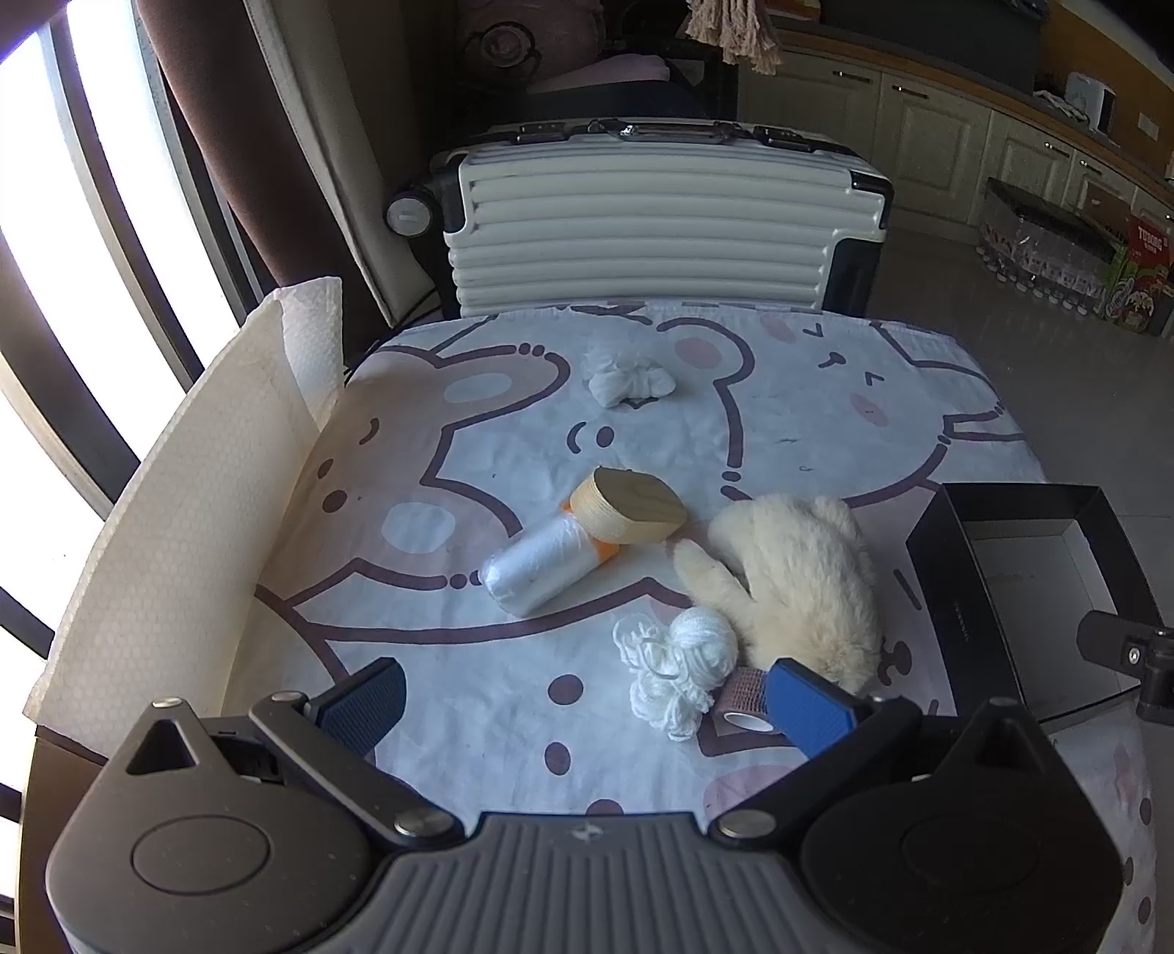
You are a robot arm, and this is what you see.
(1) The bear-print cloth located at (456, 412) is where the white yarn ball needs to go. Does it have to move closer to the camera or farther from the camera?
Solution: farther
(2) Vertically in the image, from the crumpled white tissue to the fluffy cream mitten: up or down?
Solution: down
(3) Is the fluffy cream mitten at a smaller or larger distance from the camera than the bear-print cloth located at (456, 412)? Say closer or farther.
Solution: closer
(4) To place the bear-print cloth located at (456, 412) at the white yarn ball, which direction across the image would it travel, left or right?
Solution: right
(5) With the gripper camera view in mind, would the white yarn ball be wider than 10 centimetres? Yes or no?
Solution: no
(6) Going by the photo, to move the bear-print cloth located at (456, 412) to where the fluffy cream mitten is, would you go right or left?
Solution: right
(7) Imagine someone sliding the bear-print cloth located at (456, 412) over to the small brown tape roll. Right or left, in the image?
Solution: right
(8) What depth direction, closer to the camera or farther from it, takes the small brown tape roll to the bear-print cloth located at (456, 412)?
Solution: farther
